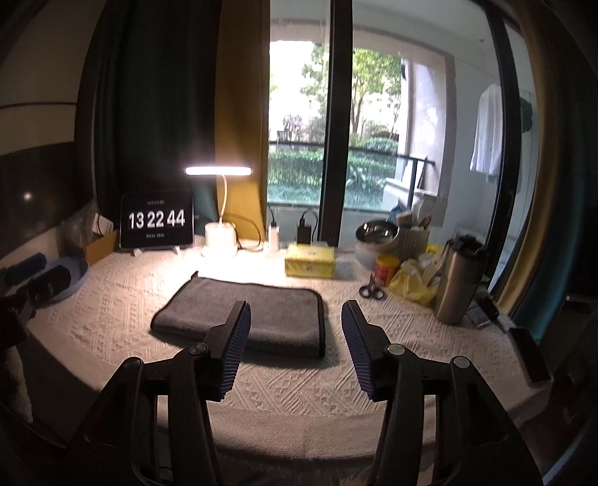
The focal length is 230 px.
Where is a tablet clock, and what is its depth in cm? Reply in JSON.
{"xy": [154, 218], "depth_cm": 61.1}
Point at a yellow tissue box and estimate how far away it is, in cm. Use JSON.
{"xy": [304, 260], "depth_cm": 53.8}
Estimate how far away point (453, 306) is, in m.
0.356
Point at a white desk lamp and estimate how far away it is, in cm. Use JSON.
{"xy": [221, 235], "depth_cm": 63.8}
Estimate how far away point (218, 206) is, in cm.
67.5
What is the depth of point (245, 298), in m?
0.448
